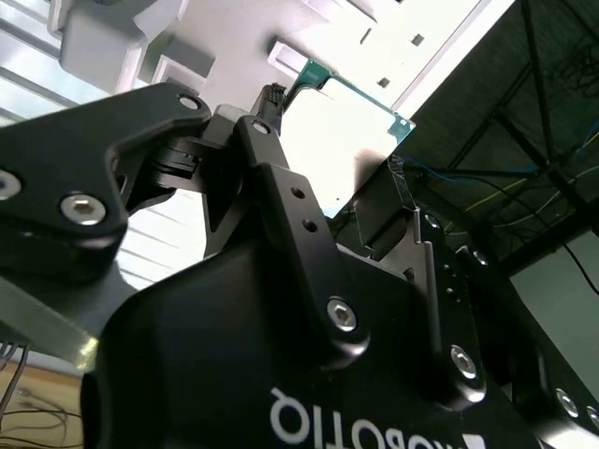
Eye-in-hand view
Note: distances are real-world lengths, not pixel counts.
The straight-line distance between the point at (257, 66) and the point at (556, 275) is 125.2 cm.
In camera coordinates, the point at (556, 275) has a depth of 116.5 cm.
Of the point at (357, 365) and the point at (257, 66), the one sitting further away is the point at (257, 66).
